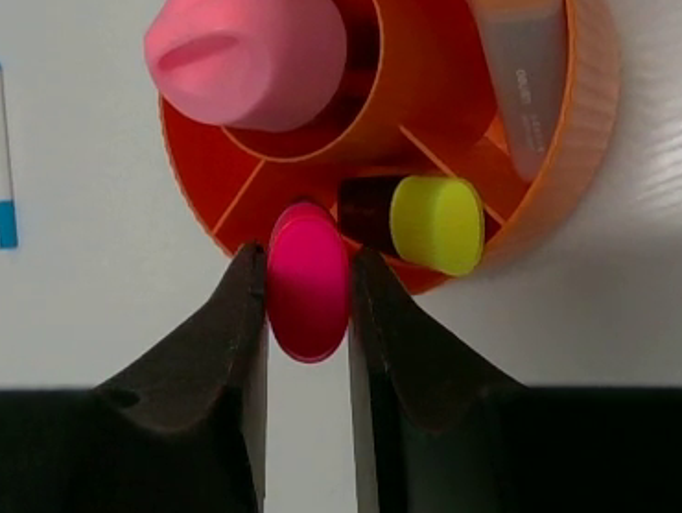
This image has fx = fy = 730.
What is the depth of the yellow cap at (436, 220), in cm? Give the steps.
Physical span ≈ 2.6 cm
Edge pixels: (436, 176), (436, 270)
Span in the image = 270 - 176 = 94 px
Depth = focal length * physical span / span in the image = 730 * 2.6 / 94 = 20.2 cm
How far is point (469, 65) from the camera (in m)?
0.24
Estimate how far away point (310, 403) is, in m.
0.34
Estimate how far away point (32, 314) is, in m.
0.45
